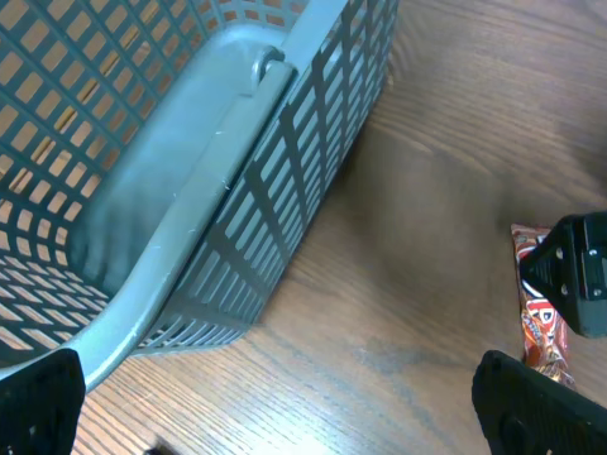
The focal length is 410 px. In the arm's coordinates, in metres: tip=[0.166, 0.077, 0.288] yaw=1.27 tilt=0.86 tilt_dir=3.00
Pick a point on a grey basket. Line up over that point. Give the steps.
Grey basket: pixel (110, 137)
Where the gripper would land: (333, 392)
Offset right in the picture ~ -0.226 m
Offset up in the picture ~ 0.252 m
Picture right, in the arm's axes = (cos(yaw), sin(yaw)) = (cos(1.27), sin(1.27)) = (0.296, 0.955)
Picture up, in the arm's axes = (-sin(yaw), cos(yaw)) = (-0.955, 0.296)
Move = offset right * picture right + offset up * picture up = -0.226 * (0.296, 0.955) + 0.252 * (-0.955, 0.296) = (-0.308, -0.141) m
New position = tip + move = (0.166, 0.077) + (-0.308, -0.141) = (-0.142, -0.064) m
Length of the move = sqrt((-0.308)**2 + (-0.141)**2) = 0.339 m
Lined up before moving (within 0.02 m)? 0.339 >= 0.02, so no
